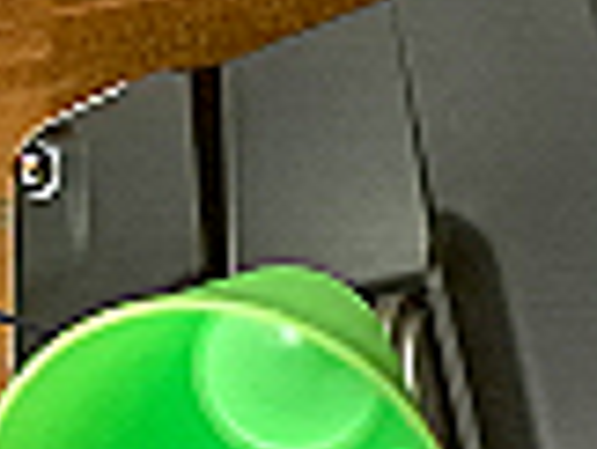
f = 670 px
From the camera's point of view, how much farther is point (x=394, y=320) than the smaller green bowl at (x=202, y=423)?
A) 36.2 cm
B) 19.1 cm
B
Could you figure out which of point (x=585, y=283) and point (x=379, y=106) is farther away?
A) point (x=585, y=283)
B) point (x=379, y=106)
B
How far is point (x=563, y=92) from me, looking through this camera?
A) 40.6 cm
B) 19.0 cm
A
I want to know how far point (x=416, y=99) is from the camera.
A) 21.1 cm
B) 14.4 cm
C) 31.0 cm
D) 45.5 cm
D
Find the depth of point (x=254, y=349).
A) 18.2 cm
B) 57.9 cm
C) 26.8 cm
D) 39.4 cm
A
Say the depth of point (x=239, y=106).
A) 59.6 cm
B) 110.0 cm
A
